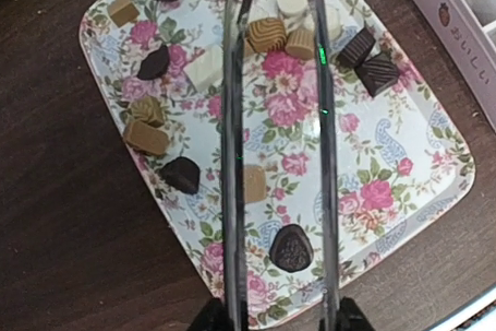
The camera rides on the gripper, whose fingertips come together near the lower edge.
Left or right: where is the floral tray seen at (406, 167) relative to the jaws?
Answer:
right
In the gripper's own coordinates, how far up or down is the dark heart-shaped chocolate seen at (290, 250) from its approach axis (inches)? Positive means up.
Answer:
-3.5
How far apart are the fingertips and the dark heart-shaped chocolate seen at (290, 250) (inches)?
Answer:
5.8
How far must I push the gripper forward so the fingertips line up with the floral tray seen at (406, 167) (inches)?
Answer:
6.5
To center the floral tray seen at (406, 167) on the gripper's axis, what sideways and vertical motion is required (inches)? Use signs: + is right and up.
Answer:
[3.7, -2.0]
